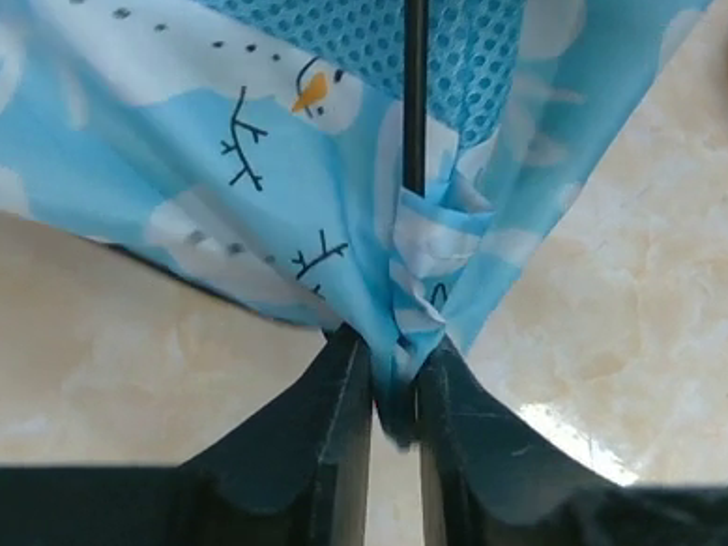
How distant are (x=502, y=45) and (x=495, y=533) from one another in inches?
4.18

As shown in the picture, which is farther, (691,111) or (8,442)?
(691,111)

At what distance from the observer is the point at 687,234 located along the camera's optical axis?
10.72 inches

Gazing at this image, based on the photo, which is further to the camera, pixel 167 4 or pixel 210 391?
pixel 210 391

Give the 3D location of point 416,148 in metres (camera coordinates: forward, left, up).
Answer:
(0.122, -0.009, 0.021)

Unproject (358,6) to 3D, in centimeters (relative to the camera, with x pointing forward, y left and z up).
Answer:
(14.0, 0.1, 5.1)

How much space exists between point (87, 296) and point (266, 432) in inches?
6.63

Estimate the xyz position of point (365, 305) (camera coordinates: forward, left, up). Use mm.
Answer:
(133, 0, -6)

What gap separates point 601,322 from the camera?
0.841ft

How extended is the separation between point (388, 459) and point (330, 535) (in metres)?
0.164

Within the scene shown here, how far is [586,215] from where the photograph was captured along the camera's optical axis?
270mm

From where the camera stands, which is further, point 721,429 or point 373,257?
point 721,429

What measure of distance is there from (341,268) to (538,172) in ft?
0.153

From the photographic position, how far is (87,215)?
0.488ft

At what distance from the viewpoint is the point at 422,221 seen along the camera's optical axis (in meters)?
0.123

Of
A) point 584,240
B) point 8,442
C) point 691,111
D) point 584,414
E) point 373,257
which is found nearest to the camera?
point 373,257

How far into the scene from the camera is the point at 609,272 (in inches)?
10.37

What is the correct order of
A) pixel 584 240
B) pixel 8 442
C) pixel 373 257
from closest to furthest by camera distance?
pixel 373 257
pixel 8 442
pixel 584 240

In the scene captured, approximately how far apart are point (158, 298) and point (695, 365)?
187 millimetres

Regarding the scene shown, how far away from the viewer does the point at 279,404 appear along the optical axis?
0.334ft

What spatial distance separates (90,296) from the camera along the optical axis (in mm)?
240

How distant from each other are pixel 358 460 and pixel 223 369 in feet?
0.426

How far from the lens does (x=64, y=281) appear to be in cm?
24.1
